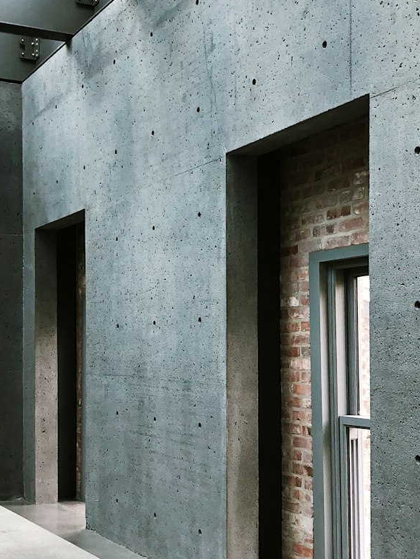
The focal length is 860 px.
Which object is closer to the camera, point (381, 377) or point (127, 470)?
point (381, 377)

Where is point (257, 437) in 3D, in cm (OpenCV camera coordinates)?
(26, 88, 481)

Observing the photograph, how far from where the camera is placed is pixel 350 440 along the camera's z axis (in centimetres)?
464

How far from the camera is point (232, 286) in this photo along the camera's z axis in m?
4.68

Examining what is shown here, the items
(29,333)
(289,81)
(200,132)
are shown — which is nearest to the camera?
(289,81)

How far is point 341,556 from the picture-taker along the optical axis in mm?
4618

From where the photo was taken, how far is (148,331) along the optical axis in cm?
552

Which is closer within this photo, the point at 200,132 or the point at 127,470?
the point at 200,132

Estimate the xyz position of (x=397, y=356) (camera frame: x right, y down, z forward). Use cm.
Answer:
(73, 30, 338)

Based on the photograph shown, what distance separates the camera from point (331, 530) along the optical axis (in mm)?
4665

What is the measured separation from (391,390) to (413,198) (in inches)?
29.9

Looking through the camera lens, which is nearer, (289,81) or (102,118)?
(289,81)

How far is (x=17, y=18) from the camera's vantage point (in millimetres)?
6382

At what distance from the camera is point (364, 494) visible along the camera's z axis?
457 centimetres

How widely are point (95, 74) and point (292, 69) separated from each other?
2.69 meters

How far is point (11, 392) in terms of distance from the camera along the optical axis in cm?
783

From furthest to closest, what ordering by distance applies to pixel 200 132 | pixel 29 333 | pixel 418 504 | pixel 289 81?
pixel 29 333 > pixel 200 132 > pixel 289 81 > pixel 418 504

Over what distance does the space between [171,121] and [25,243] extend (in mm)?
3104

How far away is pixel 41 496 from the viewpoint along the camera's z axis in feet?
24.9

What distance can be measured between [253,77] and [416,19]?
1.23 m

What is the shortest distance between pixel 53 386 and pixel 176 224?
3.12 metres

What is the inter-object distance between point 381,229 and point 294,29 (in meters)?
1.17

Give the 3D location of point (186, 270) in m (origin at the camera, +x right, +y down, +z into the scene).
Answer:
(-0.14, -0.06, 5.07)
